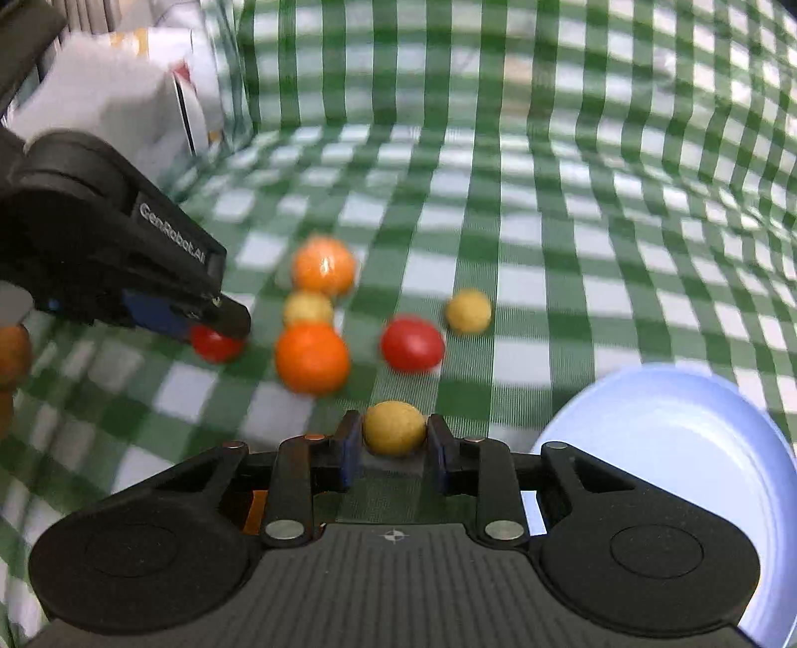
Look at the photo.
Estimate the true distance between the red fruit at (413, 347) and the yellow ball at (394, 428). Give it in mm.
around 62 millimetres
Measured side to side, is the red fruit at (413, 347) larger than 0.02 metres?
yes
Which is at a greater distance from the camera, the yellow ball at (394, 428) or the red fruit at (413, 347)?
the red fruit
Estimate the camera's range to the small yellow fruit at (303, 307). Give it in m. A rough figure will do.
around 0.20 metres
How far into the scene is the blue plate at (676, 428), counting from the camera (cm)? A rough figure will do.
around 15 centimetres
